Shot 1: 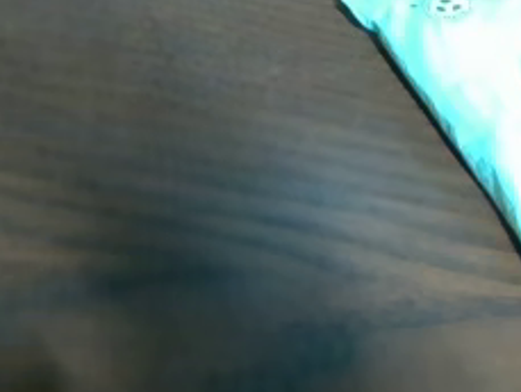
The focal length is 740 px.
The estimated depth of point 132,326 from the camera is 18.9 centimeters.
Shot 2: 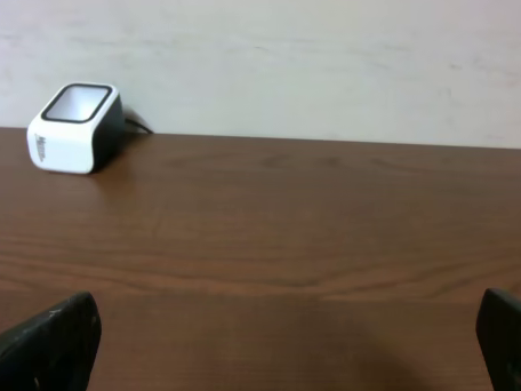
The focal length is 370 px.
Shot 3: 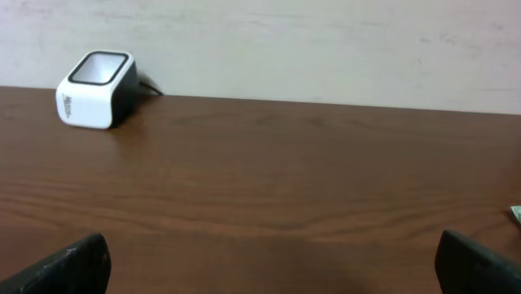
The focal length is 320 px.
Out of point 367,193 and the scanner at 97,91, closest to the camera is point 367,193.
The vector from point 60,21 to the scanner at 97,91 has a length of 19.7 centimeters.
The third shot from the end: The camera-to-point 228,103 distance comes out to 22.3 centimeters.
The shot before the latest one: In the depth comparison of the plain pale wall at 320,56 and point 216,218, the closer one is point 216,218.
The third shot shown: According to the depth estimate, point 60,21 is 55.7 centimeters from the camera.
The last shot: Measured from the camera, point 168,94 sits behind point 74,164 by 20.5 centimeters.
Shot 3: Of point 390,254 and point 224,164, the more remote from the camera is point 224,164.
